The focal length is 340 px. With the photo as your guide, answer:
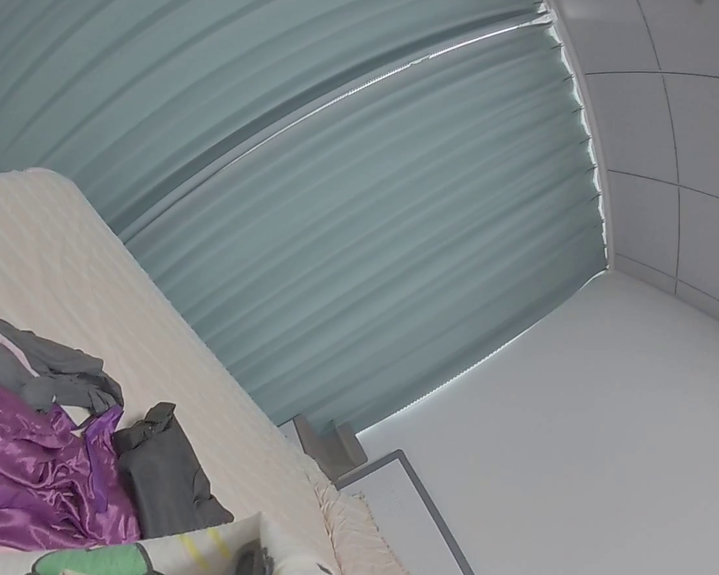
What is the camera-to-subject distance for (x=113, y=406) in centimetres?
40.9

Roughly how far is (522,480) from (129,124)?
7.653 ft

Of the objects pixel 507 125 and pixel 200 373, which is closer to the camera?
pixel 200 373

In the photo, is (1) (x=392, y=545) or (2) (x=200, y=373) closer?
(2) (x=200, y=373)

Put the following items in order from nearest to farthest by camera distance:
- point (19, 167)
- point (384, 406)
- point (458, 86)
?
point (19, 167) → point (458, 86) → point (384, 406)

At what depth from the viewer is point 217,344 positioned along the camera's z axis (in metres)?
1.537

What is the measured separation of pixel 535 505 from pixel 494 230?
1398mm

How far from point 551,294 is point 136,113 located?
8.311 feet

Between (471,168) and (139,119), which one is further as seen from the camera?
(471,168)

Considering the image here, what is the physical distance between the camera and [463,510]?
139.4cm

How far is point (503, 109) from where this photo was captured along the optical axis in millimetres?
1729

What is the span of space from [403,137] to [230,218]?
866mm

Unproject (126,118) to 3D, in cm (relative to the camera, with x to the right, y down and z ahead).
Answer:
(-87.5, -74.7, 113.1)

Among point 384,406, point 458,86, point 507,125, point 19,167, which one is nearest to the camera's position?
point 19,167

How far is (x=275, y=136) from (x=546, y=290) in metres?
1.887

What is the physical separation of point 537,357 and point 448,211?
105.6cm

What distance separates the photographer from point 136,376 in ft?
2.004

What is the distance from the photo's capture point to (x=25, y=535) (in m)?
0.159

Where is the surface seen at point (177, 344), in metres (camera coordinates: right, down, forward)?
(-0.561, 0.162, 0.943)

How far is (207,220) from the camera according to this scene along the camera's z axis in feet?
4.476

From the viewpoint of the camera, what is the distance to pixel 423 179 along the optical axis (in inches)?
66.33

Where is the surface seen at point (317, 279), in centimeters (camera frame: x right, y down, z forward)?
(-19.9, -4.3, 163.6)

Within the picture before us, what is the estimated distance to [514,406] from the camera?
1.816 meters
